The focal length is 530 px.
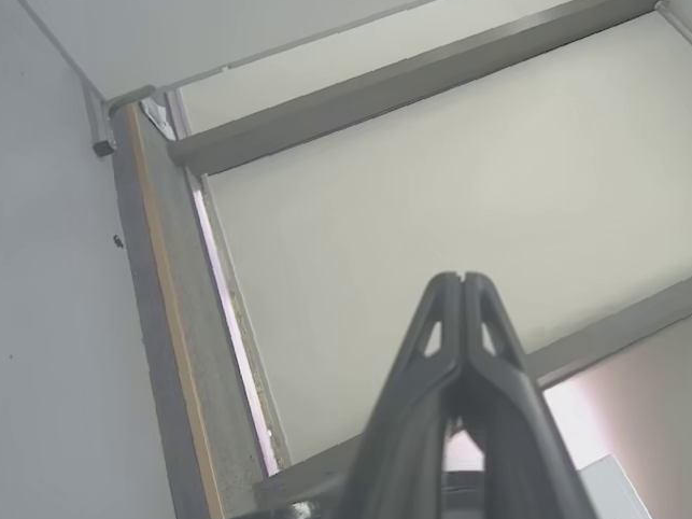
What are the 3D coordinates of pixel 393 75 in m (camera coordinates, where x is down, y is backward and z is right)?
(-0.642, -1.826, 0.157)

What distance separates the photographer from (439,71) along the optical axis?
6.019ft

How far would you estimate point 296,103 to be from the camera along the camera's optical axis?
6.204 ft

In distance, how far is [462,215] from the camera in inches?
63.98

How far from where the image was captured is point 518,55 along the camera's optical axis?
6.031 feet

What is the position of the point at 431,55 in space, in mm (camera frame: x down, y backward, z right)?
(-725, -1821, 290)

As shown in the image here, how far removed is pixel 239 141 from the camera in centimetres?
192.7

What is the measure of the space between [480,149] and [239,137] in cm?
82.5

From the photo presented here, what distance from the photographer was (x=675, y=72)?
5.357 feet

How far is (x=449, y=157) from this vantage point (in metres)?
1.744

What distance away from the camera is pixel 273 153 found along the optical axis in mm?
1977

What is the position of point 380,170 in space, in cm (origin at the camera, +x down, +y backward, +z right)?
(-30.2, -180.4, 11.2)

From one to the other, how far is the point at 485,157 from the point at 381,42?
66.1cm

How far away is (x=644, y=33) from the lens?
69.12 inches
